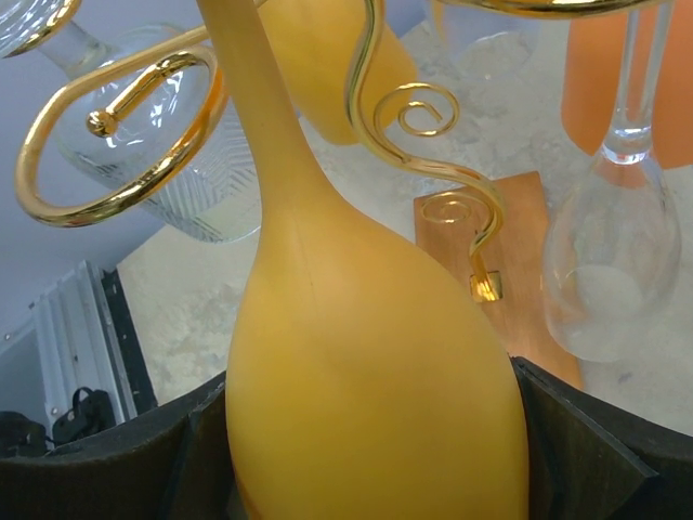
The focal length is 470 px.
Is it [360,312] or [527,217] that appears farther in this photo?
[527,217]

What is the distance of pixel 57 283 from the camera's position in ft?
2.181

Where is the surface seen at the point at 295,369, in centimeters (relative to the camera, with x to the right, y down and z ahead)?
(-0.8, 1.9, 8.1)

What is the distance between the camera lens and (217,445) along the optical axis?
9.9 centimetres

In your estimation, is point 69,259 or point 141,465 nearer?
point 141,465

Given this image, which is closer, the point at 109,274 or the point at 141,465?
the point at 141,465

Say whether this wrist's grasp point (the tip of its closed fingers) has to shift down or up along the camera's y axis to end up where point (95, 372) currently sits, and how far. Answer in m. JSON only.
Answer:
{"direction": "down", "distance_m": 0.092}

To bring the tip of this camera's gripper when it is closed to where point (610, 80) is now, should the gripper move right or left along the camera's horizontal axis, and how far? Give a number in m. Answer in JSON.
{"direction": "right", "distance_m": 0.099}

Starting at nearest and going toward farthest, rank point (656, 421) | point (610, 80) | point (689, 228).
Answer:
1. point (610, 80)
2. point (656, 421)
3. point (689, 228)

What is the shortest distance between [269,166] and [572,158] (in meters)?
0.421

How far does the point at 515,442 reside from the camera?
0.093 metres

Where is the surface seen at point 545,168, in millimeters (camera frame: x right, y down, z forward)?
(191, -88, 434)

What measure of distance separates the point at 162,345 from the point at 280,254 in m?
0.514

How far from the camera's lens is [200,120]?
92 mm

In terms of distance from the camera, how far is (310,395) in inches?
3.13

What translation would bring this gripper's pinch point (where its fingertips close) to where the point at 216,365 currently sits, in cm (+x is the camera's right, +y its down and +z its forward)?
(-14.7, 7.2, 35.8)

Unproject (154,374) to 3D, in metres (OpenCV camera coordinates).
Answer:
(-0.209, 0.125, 0.535)

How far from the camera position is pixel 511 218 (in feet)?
1.333

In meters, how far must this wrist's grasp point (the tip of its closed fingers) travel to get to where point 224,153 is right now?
0.114

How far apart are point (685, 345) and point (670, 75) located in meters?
0.234

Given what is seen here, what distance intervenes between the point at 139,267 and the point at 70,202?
0.107 m

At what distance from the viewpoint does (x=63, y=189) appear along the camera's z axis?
1.910ft

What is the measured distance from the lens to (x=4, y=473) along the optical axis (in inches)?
1.86

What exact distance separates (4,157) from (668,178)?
2.153 feet

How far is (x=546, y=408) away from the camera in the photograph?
9.9 cm

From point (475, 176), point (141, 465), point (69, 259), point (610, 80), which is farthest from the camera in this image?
point (69, 259)

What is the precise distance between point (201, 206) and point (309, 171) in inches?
5.58
